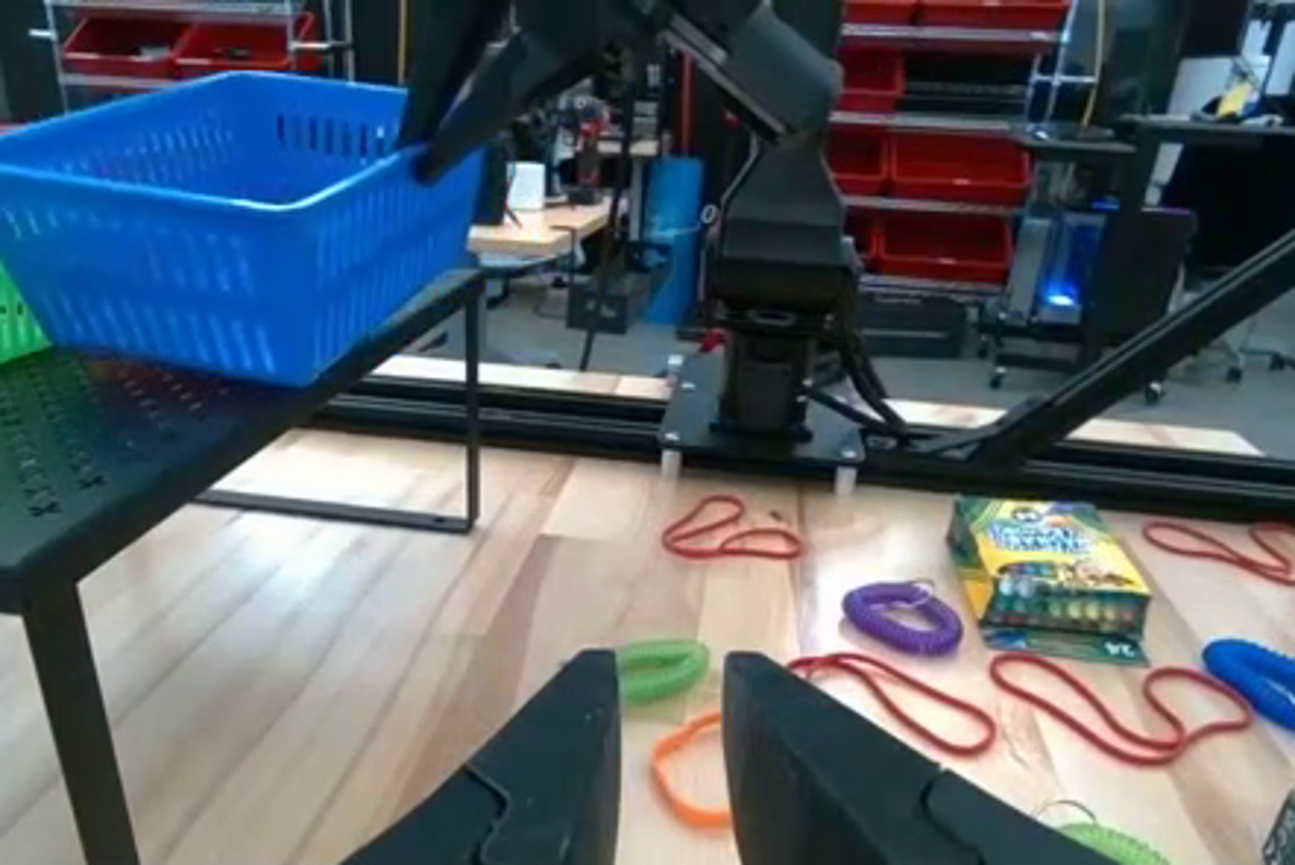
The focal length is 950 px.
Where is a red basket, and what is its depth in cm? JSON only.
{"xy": [941, 165], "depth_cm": 386.4}
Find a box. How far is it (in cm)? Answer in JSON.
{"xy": [1053, 582], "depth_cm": 43.3}
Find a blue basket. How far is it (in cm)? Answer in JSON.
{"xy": [218, 230], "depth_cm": 23.8}
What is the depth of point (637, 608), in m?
0.446
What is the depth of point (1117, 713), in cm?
38.4
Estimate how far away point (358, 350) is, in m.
0.326
